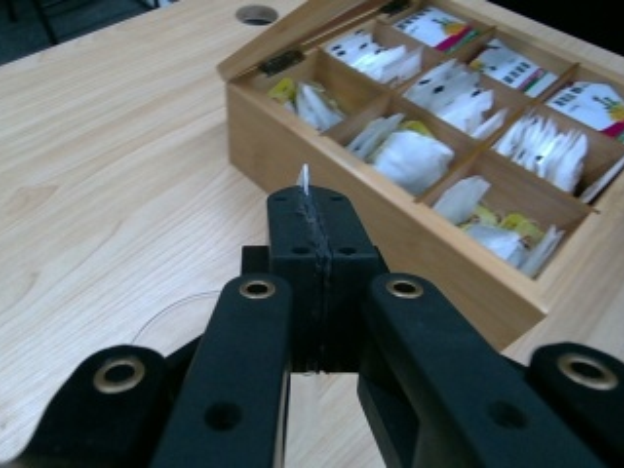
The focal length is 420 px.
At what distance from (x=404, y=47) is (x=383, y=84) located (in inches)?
2.76

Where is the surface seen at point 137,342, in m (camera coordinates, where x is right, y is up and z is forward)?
(-0.104, -0.064, 0.242)

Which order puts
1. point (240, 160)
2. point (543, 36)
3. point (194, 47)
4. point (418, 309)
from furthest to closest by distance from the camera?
point (543, 36), point (194, 47), point (240, 160), point (418, 309)

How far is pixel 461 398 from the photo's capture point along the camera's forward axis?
55 mm

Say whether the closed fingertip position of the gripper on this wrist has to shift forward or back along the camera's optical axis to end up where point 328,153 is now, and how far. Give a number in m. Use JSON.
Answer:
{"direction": "forward", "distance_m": 0.140}

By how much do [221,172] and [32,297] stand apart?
15.8 cm

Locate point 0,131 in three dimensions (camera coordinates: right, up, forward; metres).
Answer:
(-0.261, 0.086, 0.332)

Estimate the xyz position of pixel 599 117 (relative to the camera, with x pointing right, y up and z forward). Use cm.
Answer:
(19.7, 8.0, 30.8)

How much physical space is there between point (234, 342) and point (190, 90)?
1.222 ft

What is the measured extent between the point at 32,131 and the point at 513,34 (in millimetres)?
404

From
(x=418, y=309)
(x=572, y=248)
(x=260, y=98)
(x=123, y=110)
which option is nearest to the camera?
(x=418, y=309)

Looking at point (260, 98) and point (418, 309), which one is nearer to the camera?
point (418, 309)

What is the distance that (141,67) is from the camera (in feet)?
1.327

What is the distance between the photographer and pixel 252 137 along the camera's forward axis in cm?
29.3

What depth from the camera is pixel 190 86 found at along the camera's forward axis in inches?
15.43

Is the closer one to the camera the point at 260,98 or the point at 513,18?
the point at 260,98

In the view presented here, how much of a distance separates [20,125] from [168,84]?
13.3 cm

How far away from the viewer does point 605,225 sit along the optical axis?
237 millimetres

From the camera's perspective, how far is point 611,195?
251mm

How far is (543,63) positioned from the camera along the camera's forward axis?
1.128 ft

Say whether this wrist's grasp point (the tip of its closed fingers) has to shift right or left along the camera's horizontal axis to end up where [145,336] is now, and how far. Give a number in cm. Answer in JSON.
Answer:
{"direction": "left", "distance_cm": 9.5}

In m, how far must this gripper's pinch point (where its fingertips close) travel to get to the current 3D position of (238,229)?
0.197

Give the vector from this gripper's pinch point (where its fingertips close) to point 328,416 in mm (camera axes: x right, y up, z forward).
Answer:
(13, -105, 125)

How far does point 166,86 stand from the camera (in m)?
0.389

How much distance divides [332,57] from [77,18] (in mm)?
1920

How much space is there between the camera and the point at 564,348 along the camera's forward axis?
0.221 ft
